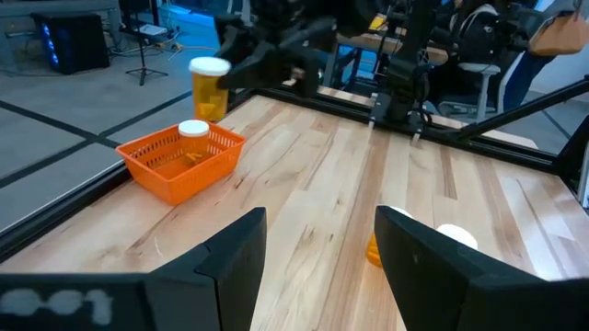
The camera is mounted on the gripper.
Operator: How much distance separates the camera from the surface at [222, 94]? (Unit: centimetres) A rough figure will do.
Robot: 36 centimetres or so.
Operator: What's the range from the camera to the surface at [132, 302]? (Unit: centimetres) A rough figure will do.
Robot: It's 4 centimetres away.
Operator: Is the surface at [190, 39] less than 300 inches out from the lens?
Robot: Yes
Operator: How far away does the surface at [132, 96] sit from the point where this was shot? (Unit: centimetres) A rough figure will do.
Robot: Roughly 249 centimetres from the viewpoint.
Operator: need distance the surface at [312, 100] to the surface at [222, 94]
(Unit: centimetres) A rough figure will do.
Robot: Straight line: 42 centimetres.
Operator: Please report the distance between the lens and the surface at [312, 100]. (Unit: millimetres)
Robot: 746 millimetres or so.
